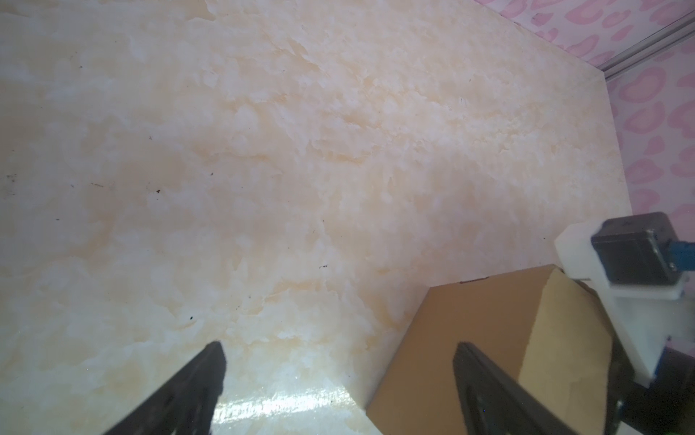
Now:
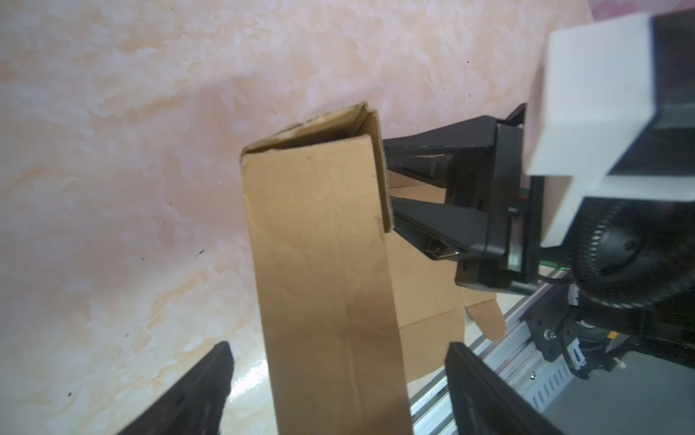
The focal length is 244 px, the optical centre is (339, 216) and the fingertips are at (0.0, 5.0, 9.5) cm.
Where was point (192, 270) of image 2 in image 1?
[313, 276]
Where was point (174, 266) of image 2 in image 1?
[303, 266]
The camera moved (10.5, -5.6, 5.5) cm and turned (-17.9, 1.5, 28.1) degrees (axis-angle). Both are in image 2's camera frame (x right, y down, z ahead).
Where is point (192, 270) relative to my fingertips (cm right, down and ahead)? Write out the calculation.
Match in image 1: (313, 276)
Lens distortion: small
Without the rotation = (313, 276) rotated by (17.9, -1.5, -28.1) degrees = (320, 208)
Disparity in x = 320 - 192 = 128 px
Pixels from centre = 320 - 339 = -19 px
Depth = (focal length × move right - pixels from centre × move ahead) / disparity = (244 × 10.5 - (-19) × 5.5) / 128 = (2562 - (-104.5)) / 128 = 2666.5 / 128 = 20.8 cm
Right of the camera ≈ -12.6 cm
Down from the camera ≈ 4.3 cm
Offset = (right, down, depth) - fingertips = (-12.6, 4.3, 20.8) - (0.0, 5.0, 9.5) = (-12.6, -0.7, 11.3) cm
Is that point where the fingertips would close? no
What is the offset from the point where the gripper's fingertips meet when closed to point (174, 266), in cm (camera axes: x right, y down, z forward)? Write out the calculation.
Match in image 1: (303, 266)
Lens distortion: small
Without the rotation = (303, 266) rotated by (17.9, -1.5, -28.1) degrees = (307, 204)
Disparity in x = 307 - 174 = 133 px
Pixels from centre = 307 - 339 = -32 px
Depth = (focal length × move right - pixels from centre × move ahead) / disparity = (244 × 10.5 - (-32) × 5.5) / 133 = (2562 - (-176)) / 133 = 2738 / 133 = 20.6 cm
Right of the camera ≈ -14.0 cm
Down from the camera ≈ 4.0 cm
Offset = (right, down, depth) - fingertips = (-14.0, 4.0, 20.6) - (0.0, 5.0, 9.5) = (-14.0, -1.0, 11.1) cm
Is that point where the fingertips would close? no
